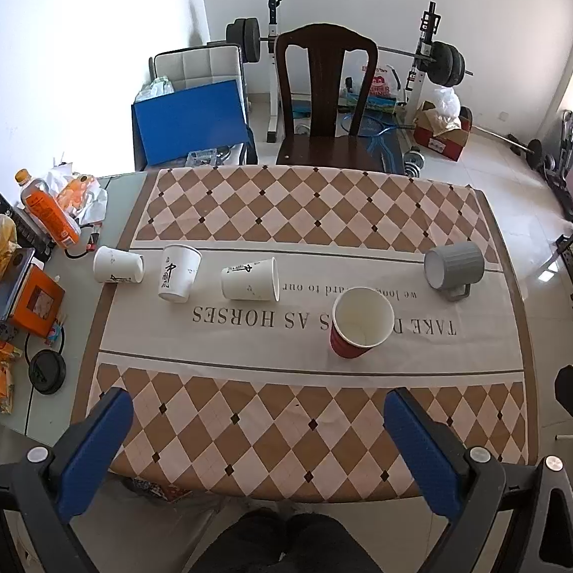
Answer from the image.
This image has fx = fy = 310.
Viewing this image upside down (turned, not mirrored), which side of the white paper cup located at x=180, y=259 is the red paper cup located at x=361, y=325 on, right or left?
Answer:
left
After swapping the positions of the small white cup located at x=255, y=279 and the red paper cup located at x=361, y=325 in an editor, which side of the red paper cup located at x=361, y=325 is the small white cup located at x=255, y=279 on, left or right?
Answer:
right
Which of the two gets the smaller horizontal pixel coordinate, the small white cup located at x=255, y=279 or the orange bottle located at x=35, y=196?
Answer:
the orange bottle
